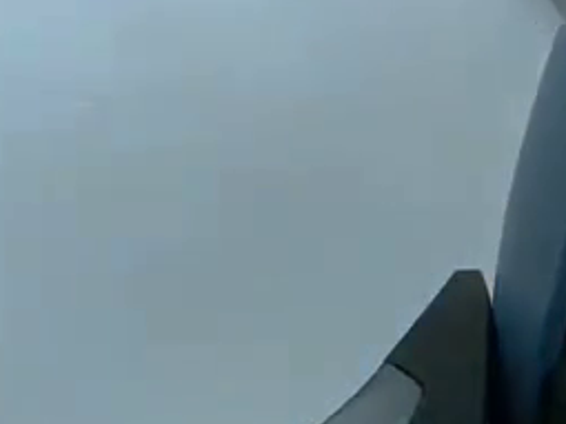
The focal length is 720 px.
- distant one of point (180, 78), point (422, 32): point (422, 32)
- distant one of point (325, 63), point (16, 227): point (325, 63)
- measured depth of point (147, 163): 0.28 m
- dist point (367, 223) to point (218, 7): 0.11 m
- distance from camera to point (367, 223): 0.31 m
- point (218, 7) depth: 0.30 m
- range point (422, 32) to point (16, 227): 0.19 m
